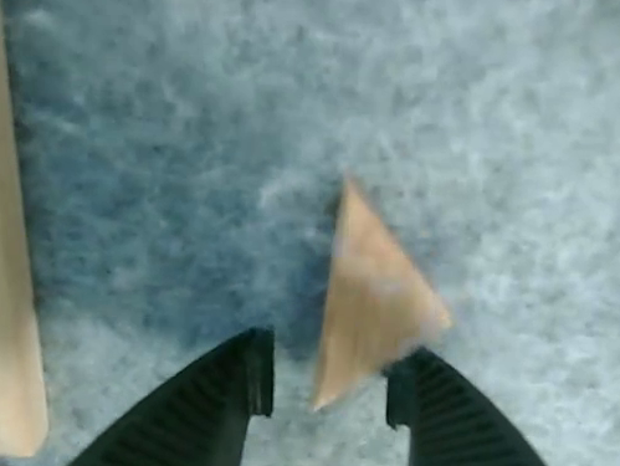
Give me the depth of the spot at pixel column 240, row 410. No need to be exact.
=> approx. 0.11m
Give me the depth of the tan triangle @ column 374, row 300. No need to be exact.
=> approx. 0.11m
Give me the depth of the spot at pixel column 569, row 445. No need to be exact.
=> approx. 0.13m
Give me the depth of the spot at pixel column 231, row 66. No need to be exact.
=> approx. 0.09m
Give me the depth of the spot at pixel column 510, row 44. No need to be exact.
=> approx. 0.09m
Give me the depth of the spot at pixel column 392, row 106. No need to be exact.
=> approx. 0.10m
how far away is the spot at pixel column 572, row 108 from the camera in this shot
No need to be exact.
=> approx. 0.10m
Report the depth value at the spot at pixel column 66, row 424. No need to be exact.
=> approx. 0.13m
